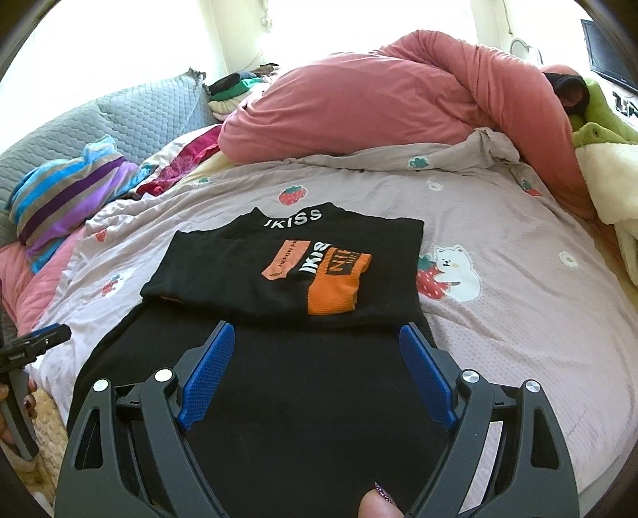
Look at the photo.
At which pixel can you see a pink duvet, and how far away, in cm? <398, 99>, 40.1cm
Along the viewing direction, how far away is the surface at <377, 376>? 17.7cm
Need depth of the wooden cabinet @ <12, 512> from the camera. Can't see any wooden cabinet
